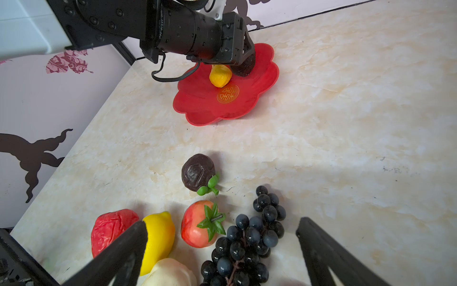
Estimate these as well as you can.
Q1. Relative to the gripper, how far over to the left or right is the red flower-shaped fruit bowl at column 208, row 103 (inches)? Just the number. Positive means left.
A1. 1.6

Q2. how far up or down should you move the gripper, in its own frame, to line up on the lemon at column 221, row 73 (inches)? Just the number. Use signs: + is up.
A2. 1.7

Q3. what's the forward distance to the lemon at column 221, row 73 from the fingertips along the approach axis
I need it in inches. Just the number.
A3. 14.2

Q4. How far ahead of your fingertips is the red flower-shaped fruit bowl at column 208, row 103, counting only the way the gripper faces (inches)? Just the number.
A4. 13.7

